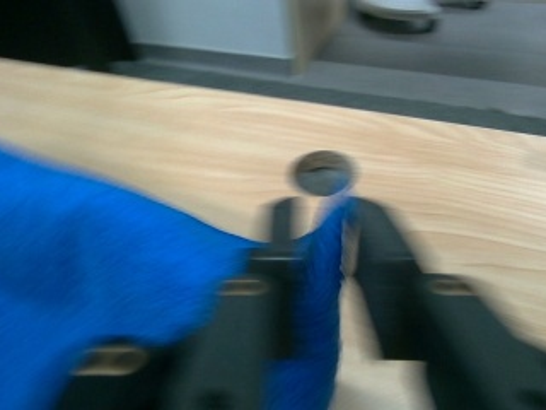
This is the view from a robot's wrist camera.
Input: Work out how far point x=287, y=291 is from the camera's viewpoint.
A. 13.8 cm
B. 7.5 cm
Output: B. 7.5 cm
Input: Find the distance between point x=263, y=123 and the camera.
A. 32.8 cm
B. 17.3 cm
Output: A. 32.8 cm
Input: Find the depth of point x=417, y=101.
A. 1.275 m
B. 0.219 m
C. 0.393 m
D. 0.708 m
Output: A. 1.275 m
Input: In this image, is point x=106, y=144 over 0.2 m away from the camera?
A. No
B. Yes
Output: B. Yes
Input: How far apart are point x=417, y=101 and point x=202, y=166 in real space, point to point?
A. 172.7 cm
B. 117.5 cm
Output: B. 117.5 cm
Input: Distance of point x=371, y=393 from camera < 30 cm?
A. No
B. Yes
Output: B. Yes
